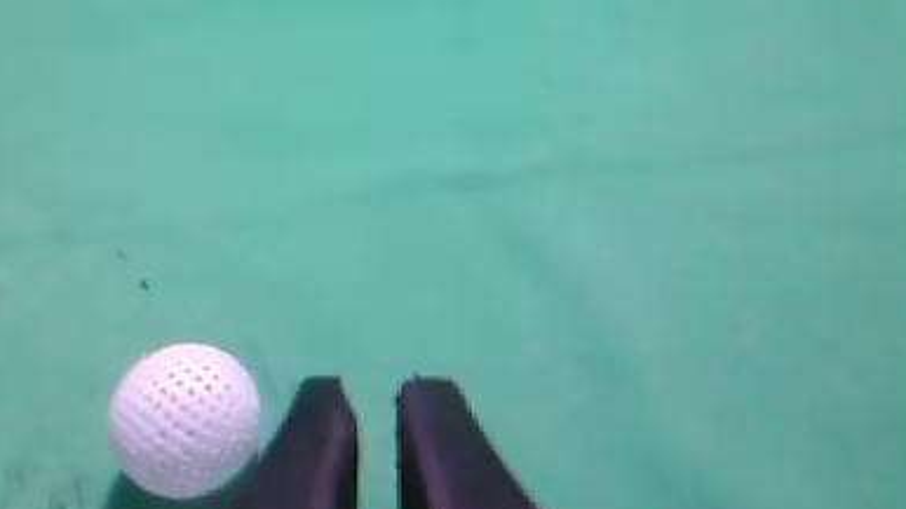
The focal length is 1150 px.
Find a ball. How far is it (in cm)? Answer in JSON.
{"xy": [186, 418], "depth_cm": 29.0}
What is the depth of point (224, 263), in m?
0.361
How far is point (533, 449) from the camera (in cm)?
30.3
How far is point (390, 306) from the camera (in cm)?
33.9
